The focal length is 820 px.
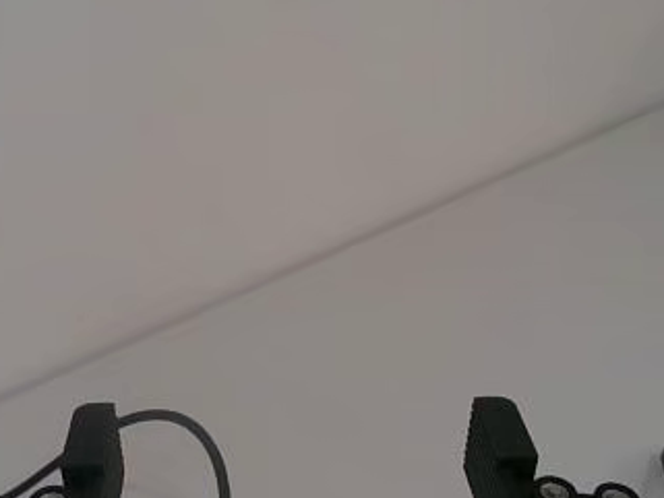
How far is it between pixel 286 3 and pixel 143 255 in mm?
196

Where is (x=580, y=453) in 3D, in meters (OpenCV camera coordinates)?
(0.112, 0.093, 0.370)

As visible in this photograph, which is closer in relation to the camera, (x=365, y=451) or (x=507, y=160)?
(x=365, y=451)

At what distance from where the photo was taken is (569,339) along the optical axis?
1.541ft

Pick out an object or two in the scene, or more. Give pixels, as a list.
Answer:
- cable (224, 496)

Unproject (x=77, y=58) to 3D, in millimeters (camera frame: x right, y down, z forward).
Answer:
(-154, -114, 498)

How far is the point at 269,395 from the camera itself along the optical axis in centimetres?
47.6

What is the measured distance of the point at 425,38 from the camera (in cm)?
64.9

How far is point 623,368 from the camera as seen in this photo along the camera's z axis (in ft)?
1.41

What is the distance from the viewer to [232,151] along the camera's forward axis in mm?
576

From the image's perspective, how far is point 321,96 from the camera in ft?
1.99

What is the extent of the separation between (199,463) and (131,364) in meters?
0.12

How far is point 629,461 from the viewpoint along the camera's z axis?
357mm

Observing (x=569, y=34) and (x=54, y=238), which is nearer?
(x=54, y=238)

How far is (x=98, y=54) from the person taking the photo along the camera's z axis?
1.655 feet

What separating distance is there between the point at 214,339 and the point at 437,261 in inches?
6.80

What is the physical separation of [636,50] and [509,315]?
389 mm

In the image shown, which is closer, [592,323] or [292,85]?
[592,323]
